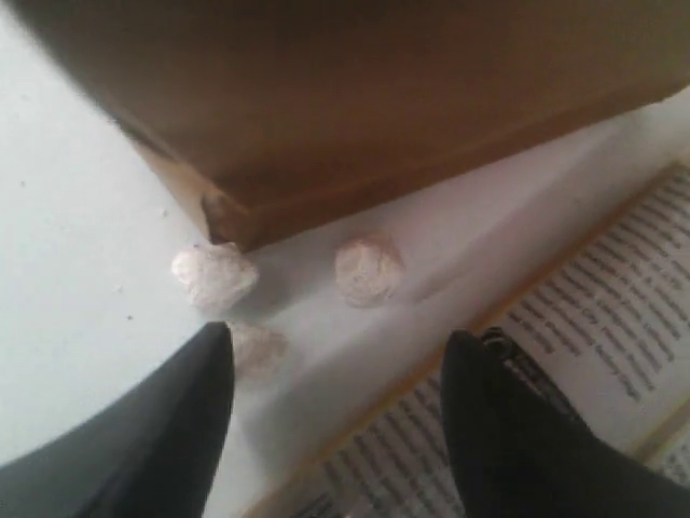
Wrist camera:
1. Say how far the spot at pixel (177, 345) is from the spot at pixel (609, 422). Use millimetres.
106
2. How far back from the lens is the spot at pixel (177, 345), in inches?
5.4
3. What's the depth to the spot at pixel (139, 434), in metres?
0.076
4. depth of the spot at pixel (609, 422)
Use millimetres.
122
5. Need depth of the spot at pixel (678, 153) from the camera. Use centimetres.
17.1
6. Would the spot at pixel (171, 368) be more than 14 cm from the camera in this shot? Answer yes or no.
no
